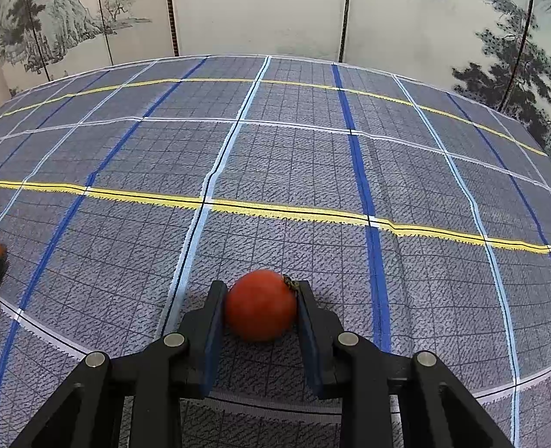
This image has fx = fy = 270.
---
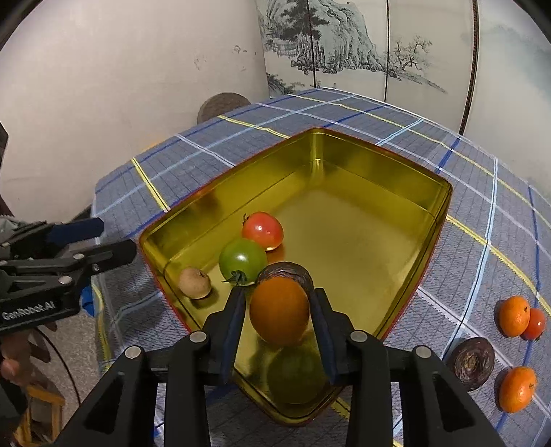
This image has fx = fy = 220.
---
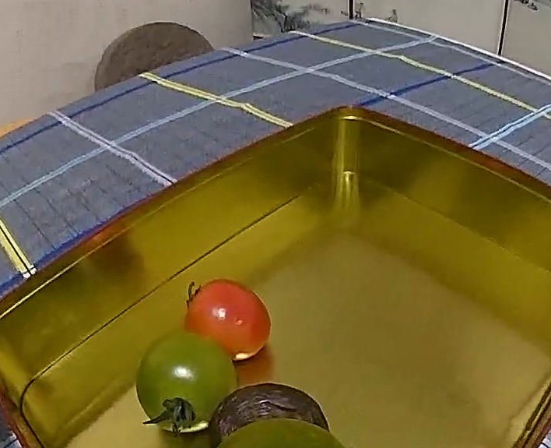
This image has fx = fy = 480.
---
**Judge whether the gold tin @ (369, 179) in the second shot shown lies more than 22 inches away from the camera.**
No.

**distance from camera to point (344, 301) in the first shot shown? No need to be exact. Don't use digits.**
Five inches.

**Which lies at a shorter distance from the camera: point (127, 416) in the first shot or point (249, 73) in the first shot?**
Point (127, 416) in the first shot.

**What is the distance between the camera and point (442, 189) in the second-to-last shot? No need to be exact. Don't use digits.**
Seven inches.

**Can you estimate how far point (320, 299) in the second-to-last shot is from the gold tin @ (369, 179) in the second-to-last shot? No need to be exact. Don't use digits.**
Eight inches.

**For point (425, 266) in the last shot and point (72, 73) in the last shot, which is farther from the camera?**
Point (72, 73) in the last shot.

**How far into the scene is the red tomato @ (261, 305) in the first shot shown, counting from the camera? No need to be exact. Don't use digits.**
Four inches.

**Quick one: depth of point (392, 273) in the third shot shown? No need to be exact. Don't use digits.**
Nine inches.

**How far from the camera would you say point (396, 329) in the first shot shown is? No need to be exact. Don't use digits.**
Five inches.

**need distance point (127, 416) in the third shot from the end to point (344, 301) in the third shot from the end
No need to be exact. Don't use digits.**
Five inches.

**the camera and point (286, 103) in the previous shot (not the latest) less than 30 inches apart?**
Yes.

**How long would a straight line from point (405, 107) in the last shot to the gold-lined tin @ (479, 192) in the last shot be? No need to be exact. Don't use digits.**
Seven inches.

